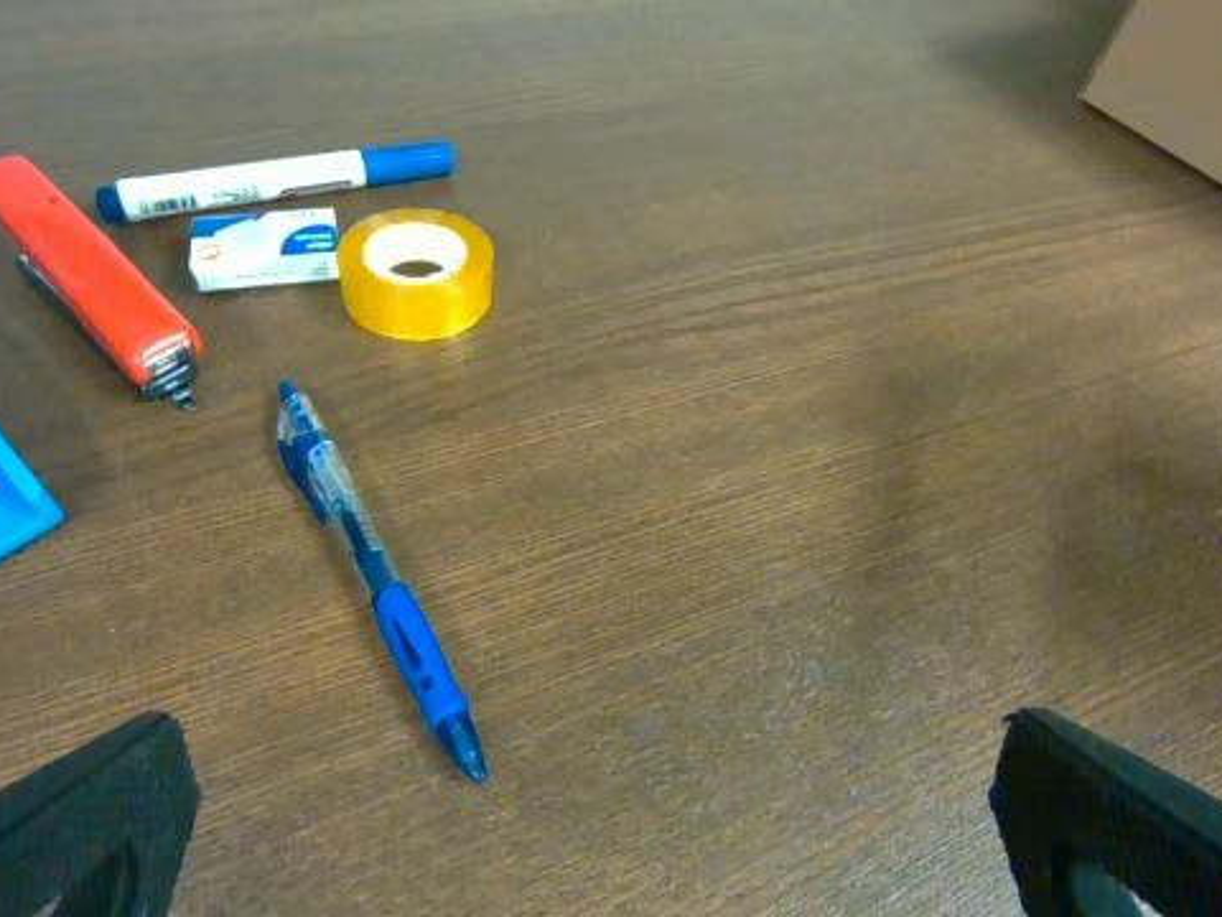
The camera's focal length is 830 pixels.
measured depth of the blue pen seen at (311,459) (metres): 0.250
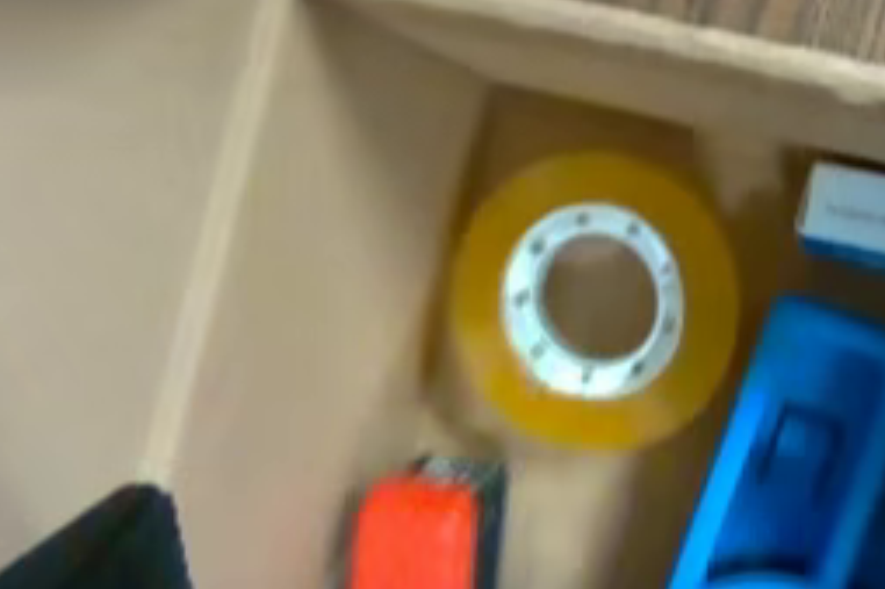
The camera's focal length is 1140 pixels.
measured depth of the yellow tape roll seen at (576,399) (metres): 0.216
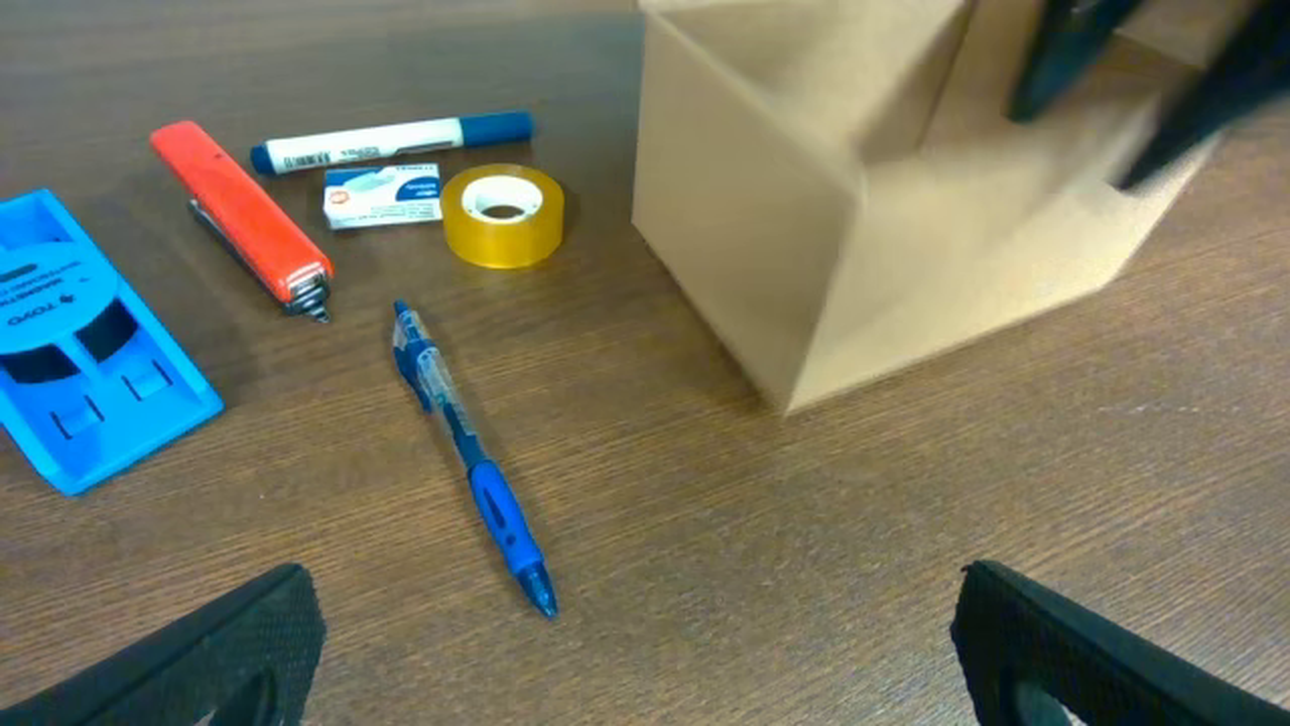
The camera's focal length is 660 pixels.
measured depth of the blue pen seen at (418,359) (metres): 0.251
